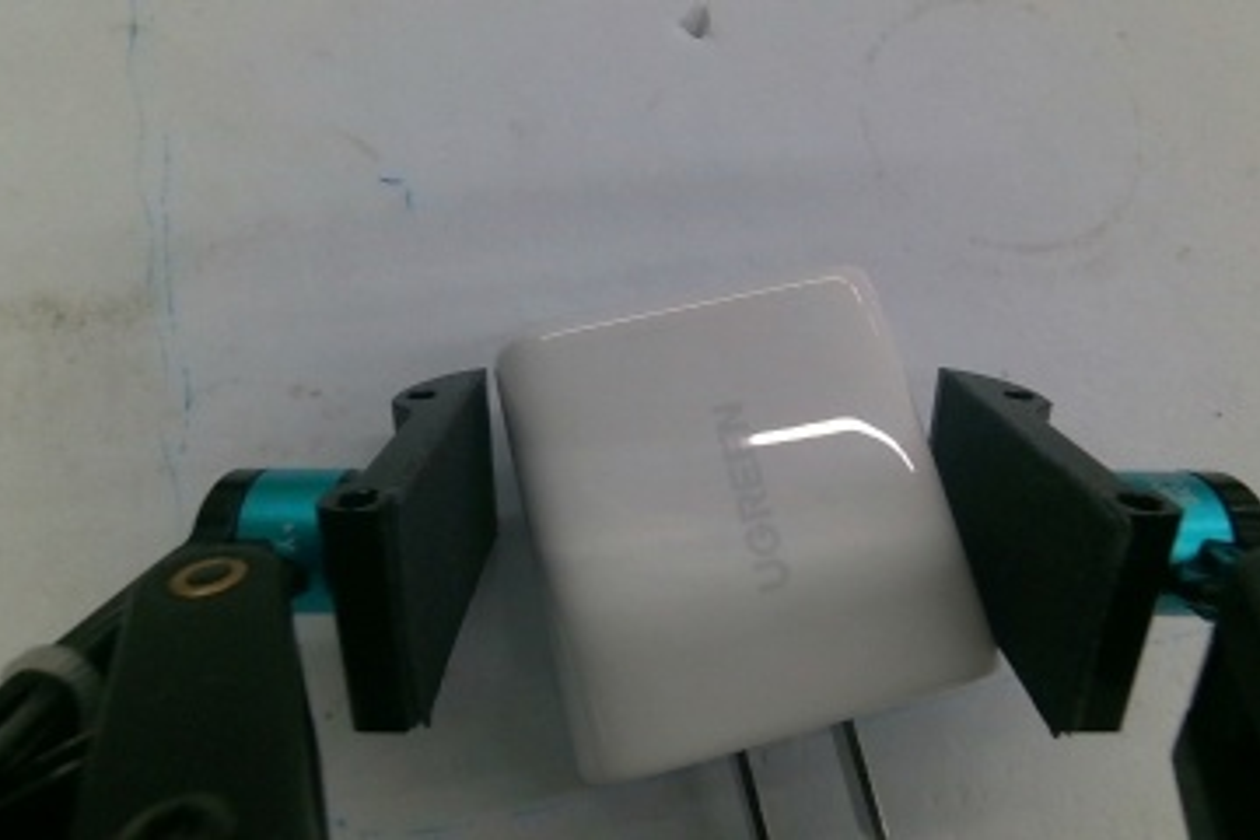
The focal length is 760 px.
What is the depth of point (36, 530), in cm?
10.2
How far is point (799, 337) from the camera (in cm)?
8.6
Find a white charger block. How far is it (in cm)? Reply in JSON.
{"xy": [764, 600], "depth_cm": 7.9}
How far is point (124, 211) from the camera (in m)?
0.11
